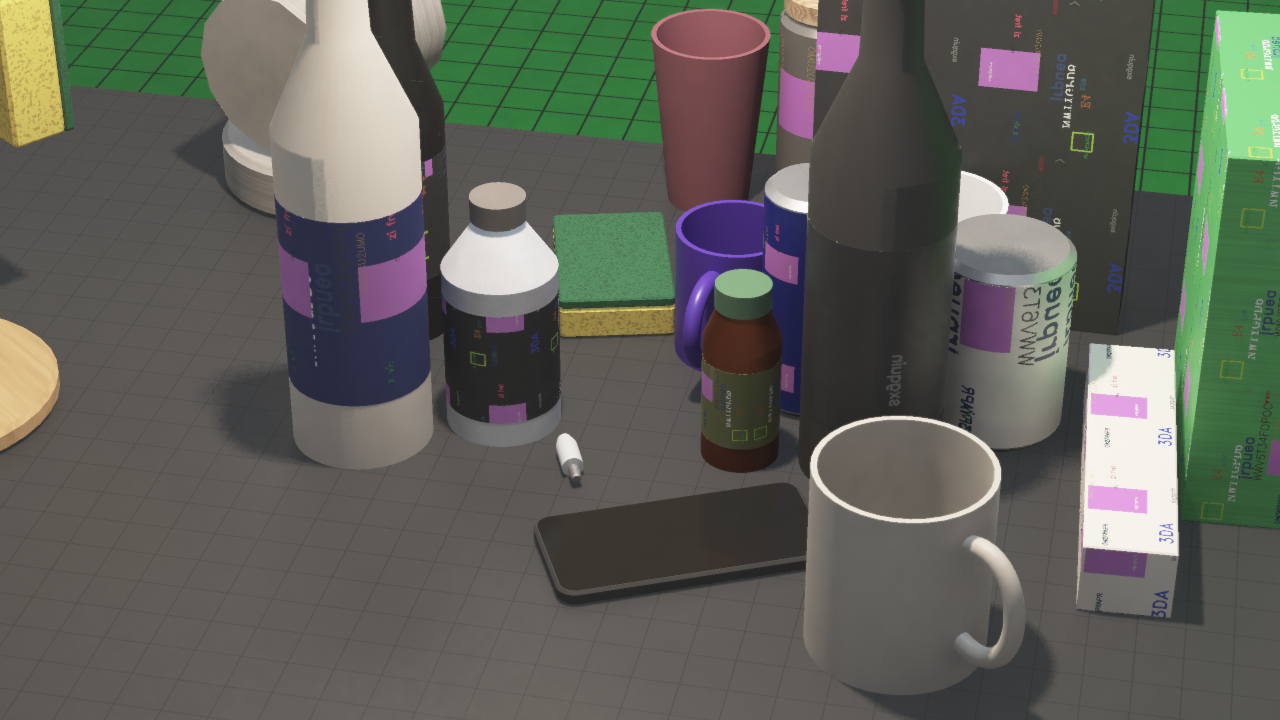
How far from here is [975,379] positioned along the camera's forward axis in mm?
1426

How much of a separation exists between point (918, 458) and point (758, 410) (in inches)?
5.22

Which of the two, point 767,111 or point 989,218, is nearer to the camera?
point 989,218

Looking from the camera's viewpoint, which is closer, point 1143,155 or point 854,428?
point 854,428

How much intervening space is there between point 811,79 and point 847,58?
0.380 feet

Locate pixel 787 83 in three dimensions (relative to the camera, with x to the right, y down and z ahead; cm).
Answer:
(8.9, -16.7, 163.0)

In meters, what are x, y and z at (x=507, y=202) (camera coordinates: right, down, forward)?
(-0.069, -0.082, 1.402)

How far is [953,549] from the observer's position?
1.236 metres

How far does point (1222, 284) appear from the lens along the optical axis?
132.0 centimetres

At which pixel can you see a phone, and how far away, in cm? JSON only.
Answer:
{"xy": [674, 542], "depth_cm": 136.6}

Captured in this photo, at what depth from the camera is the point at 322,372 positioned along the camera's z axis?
1.408 meters

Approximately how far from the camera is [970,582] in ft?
4.116

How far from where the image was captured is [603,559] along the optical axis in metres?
1.353

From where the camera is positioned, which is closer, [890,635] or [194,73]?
[890,635]

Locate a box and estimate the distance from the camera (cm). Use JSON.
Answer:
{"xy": [1128, 482], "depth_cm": 135.7}

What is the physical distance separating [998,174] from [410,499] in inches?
15.05

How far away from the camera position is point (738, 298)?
1384 millimetres

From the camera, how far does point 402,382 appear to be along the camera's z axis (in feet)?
4.654

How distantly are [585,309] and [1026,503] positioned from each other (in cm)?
28.7
